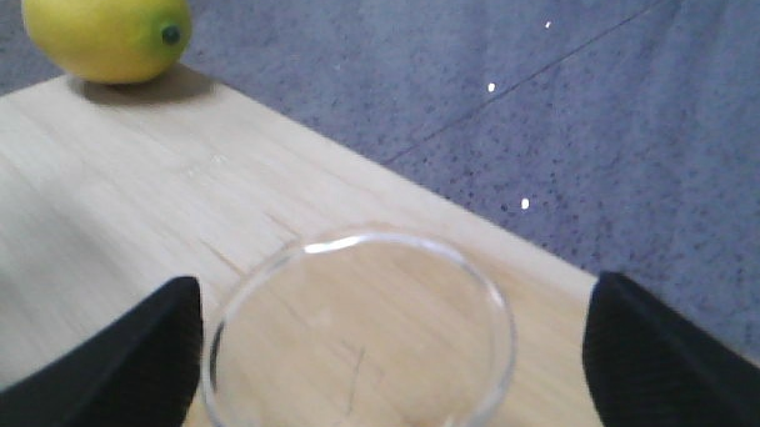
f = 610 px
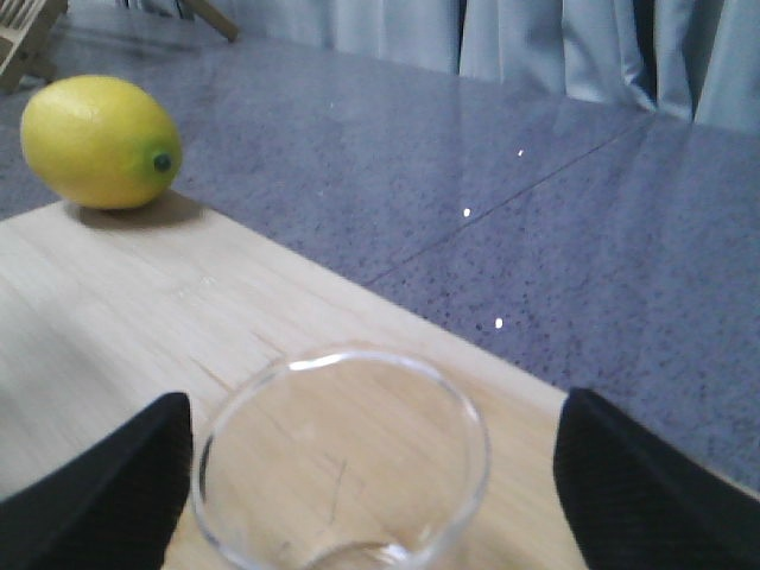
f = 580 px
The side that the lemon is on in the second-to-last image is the left.
